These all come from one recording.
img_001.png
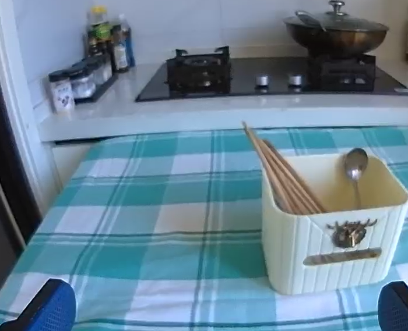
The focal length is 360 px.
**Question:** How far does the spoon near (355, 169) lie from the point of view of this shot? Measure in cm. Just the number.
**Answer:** 44.8

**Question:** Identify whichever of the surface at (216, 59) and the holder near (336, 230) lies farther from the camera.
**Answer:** surface at (216, 59)

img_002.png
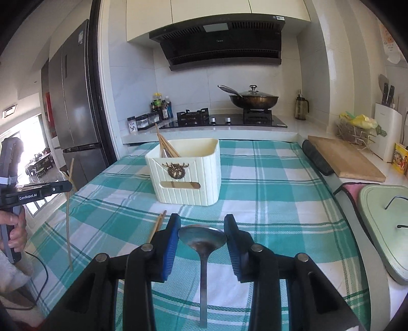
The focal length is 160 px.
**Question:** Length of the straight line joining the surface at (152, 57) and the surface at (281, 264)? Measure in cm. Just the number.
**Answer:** 158.7

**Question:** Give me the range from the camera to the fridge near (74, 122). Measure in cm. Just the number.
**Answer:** 89.9

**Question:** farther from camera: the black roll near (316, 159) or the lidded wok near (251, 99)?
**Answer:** lidded wok

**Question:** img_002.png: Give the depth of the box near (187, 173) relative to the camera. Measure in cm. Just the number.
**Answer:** 32.2

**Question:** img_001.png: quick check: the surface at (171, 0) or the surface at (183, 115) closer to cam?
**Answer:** surface at (183, 115)

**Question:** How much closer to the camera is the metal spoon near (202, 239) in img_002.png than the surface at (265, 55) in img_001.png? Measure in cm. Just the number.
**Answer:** 118.8

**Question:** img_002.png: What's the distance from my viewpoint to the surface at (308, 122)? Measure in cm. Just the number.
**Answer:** 87.5

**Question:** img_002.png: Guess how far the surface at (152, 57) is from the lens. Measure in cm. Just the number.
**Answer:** 107.5

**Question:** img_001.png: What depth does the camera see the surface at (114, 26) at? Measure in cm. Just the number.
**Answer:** 117.1

